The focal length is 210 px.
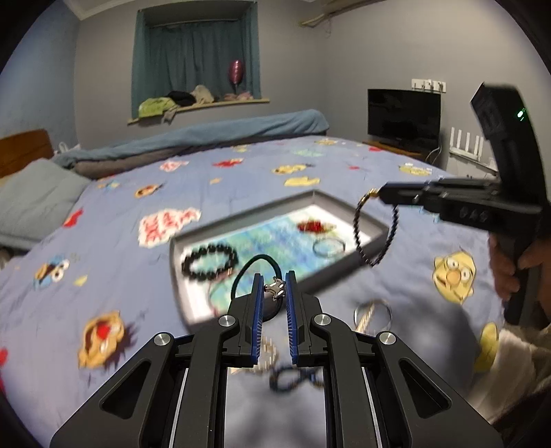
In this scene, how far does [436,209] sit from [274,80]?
2604mm

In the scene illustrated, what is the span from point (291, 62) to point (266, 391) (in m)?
2.851

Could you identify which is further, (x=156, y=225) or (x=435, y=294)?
(x=156, y=225)

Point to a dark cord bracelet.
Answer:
(253, 267)

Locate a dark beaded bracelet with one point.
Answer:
[358, 234]

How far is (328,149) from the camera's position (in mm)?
924

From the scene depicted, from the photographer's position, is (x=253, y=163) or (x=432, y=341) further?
(x=253, y=163)

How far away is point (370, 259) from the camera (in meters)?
0.277

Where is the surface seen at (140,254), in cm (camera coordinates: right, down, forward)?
(-24.5, 4.8, 32.7)

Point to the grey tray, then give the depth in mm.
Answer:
(240, 219), 372 mm

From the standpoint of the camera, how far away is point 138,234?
1.251 feet

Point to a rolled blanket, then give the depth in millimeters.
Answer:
[206,137], 1099 millimeters

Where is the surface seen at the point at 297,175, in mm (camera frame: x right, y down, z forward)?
(64, -154, 617)

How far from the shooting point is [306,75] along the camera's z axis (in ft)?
7.084

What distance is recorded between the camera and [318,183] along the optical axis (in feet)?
1.815

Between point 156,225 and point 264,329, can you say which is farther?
point 156,225

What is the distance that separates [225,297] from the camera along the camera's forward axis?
0.248 metres

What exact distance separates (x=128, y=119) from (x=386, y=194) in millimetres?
2428

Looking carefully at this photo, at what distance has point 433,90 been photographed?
1.020 m

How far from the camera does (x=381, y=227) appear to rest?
296 millimetres

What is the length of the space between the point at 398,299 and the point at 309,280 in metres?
0.118
